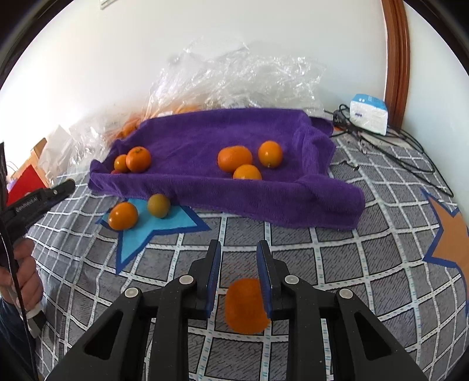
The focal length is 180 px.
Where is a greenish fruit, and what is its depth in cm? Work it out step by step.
Position in the image: (158, 205)
Opposite edges: (155, 217), (163, 194)
Size in pixels = √((163 - 155)² + (217 - 194)²) = 24 px
Actual size ≈ 2.6 cm
Depth = focal length · actual size / size in pixels = 180 · 2.6 / 24 = 19.5 cm
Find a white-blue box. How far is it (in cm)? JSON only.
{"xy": [368, 114], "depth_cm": 26.8}
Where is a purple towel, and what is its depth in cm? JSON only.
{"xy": [205, 132], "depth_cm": 32.1}
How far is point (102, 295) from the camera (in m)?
0.124
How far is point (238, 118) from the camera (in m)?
0.311
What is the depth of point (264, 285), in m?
0.079
